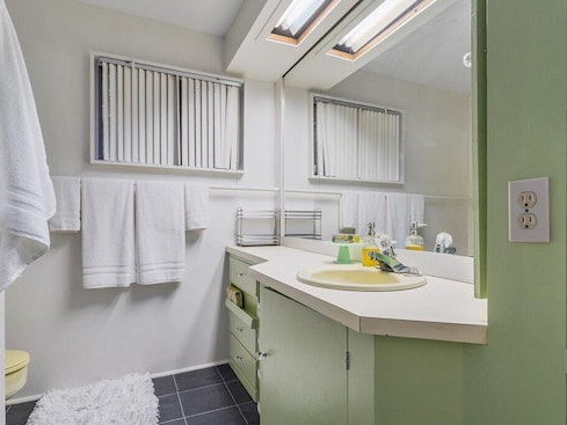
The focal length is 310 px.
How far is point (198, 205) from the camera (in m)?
2.078
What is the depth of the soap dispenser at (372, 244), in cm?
146.7
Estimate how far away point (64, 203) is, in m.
1.770
